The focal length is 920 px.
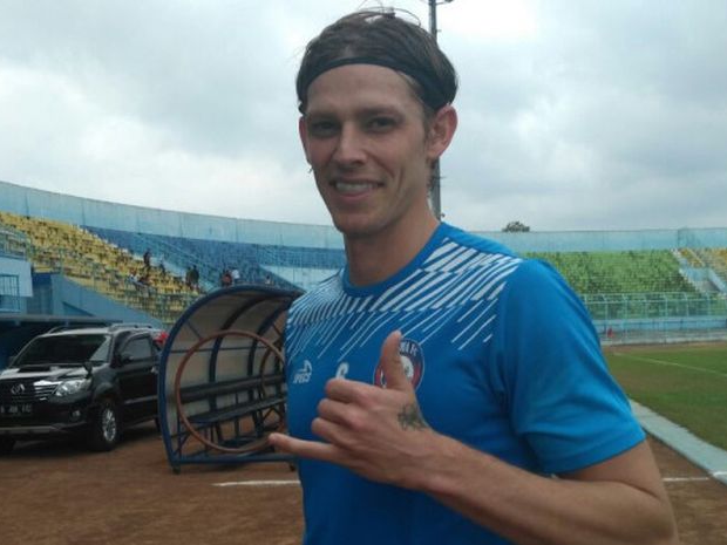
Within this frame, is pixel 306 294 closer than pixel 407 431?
No

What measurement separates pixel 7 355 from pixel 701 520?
55.0ft

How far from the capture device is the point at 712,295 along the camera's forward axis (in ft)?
179

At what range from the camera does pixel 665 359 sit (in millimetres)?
31489

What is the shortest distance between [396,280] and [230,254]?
47250 mm

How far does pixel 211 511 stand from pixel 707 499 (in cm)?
460

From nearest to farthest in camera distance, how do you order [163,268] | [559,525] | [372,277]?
[559,525]
[372,277]
[163,268]

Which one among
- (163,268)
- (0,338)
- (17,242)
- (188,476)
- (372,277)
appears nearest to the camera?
(372,277)

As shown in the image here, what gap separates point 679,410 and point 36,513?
1033cm

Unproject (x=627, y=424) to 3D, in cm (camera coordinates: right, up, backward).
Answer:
(46, -26, -159)

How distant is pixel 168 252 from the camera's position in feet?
146

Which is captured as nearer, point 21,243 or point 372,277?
point 372,277

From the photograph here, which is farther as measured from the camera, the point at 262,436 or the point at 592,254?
the point at 592,254

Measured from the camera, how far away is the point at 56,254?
33122 mm

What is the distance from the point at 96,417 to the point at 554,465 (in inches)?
498

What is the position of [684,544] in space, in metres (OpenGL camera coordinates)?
(2.36, -2.00, -6.76)

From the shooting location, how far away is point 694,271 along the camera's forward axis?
59.7 metres

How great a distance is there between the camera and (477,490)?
1.51 m

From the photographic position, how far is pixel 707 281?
59006mm

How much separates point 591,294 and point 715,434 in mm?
43123

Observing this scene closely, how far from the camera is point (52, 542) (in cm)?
780

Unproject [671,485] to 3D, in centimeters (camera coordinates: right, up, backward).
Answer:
(299, -207, -891)

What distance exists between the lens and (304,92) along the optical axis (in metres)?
2.04
